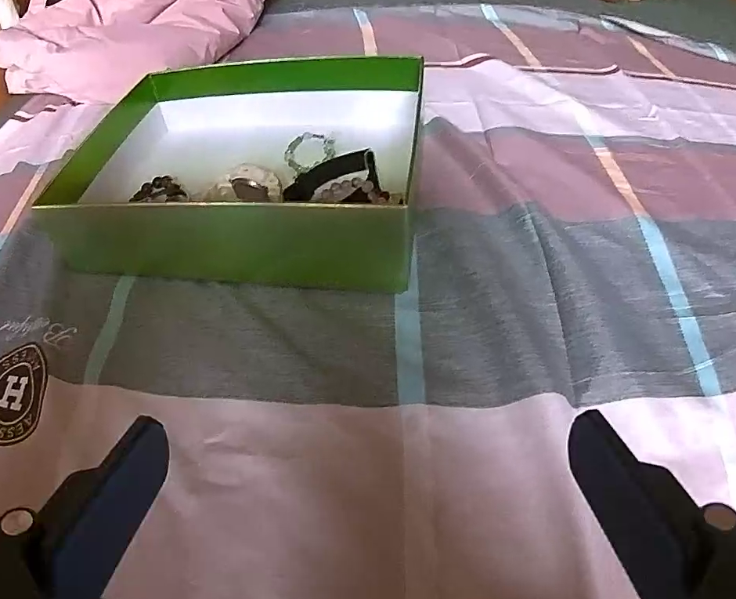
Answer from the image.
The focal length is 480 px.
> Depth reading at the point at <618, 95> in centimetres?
around 46.2 centimeters
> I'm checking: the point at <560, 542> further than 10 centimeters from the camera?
yes
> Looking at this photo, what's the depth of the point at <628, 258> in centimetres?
around 31.3 centimeters
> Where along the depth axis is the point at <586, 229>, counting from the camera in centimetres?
around 33.3 centimeters
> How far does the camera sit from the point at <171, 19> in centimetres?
around 52.1 centimeters
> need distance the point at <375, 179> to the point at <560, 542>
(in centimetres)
around 26.7 centimeters
